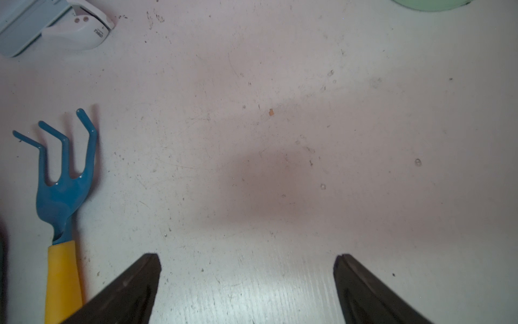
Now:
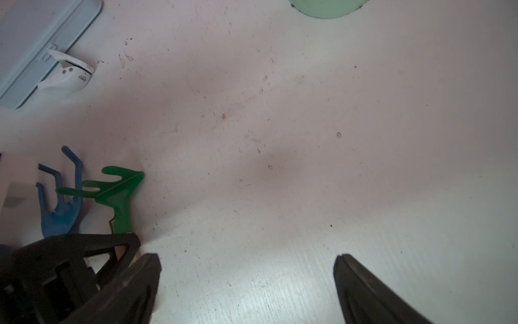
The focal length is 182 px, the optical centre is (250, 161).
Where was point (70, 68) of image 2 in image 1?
[85, 17]
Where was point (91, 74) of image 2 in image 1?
[110, 30]
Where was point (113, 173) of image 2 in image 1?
moved
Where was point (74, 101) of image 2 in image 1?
[85, 60]
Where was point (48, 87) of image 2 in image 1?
[55, 36]
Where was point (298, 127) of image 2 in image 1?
[365, 143]
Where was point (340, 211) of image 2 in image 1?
[408, 259]
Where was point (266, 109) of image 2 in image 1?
[326, 112]
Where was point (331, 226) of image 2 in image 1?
[393, 276]
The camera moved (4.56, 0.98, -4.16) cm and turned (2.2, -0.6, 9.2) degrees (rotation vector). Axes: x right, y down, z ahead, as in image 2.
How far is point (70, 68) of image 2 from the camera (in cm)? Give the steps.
In image 1: (85, 17)
Lens distortion: small, but non-square pixels can throw off triangulation
Depth ≈ 23.5 cm
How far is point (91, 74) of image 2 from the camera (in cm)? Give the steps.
In image 1: (110, 30)
Lens distortion: small, but non-square pixels can throw off triangulation
Depth ≈ 25.5 cm
